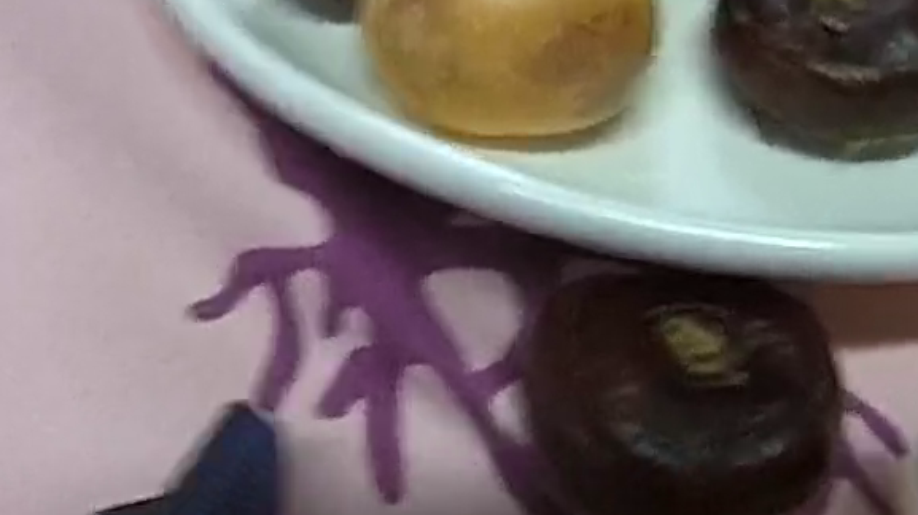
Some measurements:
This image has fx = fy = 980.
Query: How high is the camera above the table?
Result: It's 131 millimetres up.
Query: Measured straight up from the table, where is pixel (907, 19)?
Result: It's 26 millimetres up.
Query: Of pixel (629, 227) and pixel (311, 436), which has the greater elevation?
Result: Pixel (629, 227) is higher.
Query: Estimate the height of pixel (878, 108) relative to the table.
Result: It's 20 millimetres up.
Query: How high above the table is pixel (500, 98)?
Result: Its height is 24 millimetres.
